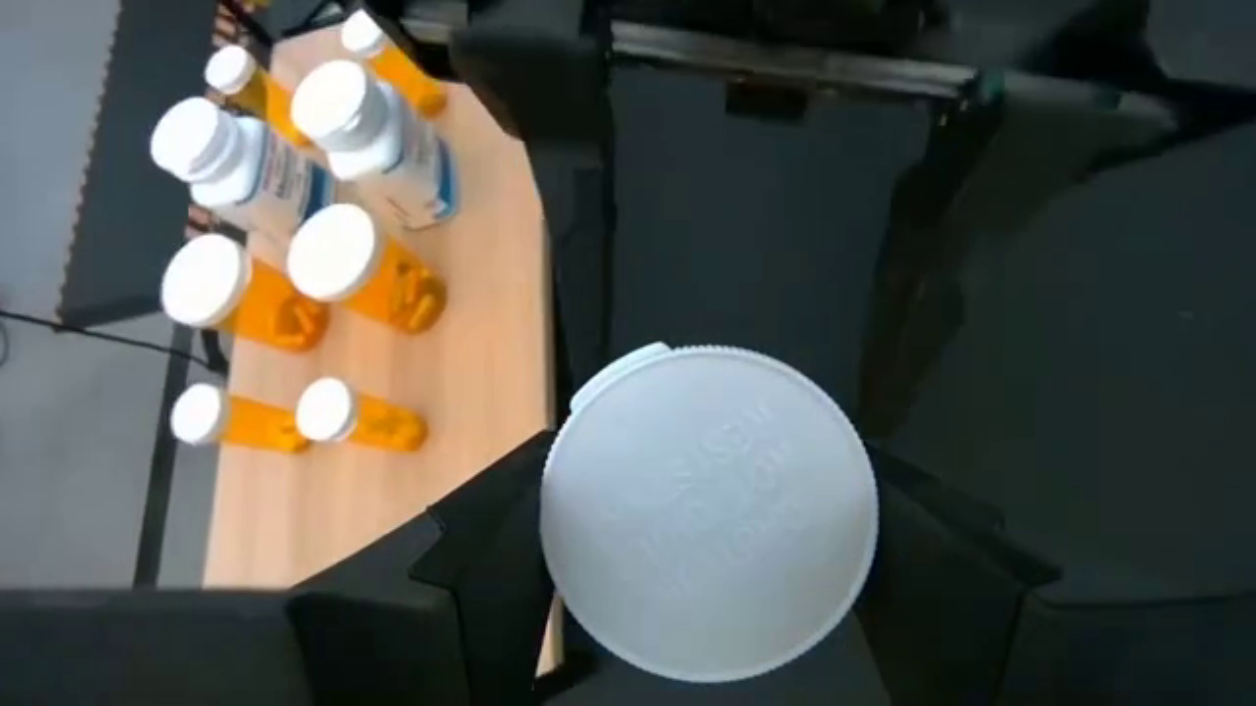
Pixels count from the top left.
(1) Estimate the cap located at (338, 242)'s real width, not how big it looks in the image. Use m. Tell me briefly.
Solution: From the image, the width of the cap located at (338, 242) is estimated at 0.044 m.
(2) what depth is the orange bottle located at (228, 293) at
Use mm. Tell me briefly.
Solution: The depth of the orange bottle located at (228, 293) is 290 mm.
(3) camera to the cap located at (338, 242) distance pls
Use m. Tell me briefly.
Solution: From the viewpoint of this photo, the cap located at (338, 242) is 0.279 m away.
